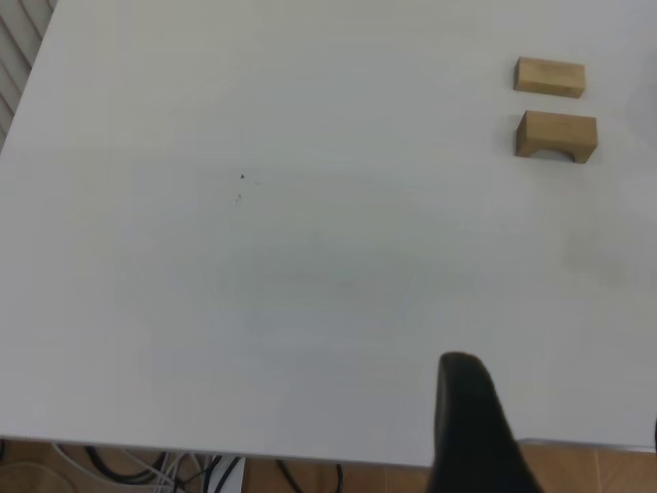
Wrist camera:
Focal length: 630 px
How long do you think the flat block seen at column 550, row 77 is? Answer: Probably 2.5 in.
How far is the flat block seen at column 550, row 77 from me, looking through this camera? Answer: Looks like 22.6 in.
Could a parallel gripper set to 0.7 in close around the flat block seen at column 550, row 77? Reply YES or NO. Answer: NO.
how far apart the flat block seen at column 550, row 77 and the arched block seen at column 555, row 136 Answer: They're about 3.1 in apart.
